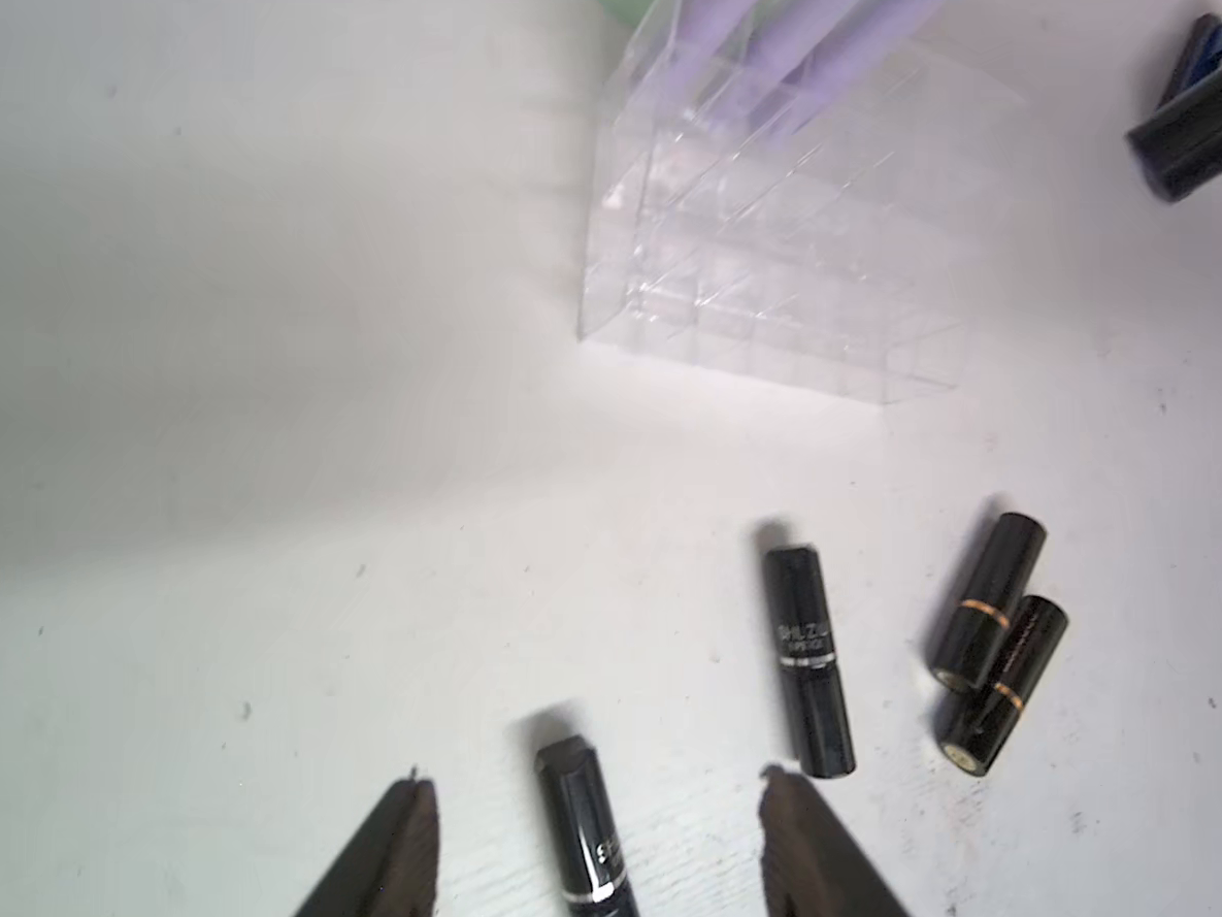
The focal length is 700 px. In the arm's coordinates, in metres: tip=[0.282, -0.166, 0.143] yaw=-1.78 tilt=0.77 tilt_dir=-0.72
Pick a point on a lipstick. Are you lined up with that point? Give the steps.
Lipstick: pixel (566, 761)
Going straight down, the gripper lands at: (422, 666)
Error right in the picture ~ 0.040 m
Error up in the picture ~ -0.025 m
Picture right, in the arm's axes = (cos(yaw), sin(yaw)) = (cos(-1.78), sin(-1.78)) = (-0.208, -0.978)
Picture up, in the arm's axes = (-sin(yaw), cos(yaw)) = (0.978, -0.208)
Move = error right * picture right + error up * picture up = 0.040 * (-0.208, -0.978) + (-0.025) * (0.978, -0.208) = (-0.033, -0.034) m
Target = tip + move = (0.282, -0.166) + (-0.033, -0.034) = (0.249, -0.200) m
Distance to move = sqrt((-0.033)**2 + (-0.034)**2) = 0.047 m
Lined up (within 0.02 m)? 0.047 >= 0.02, so no
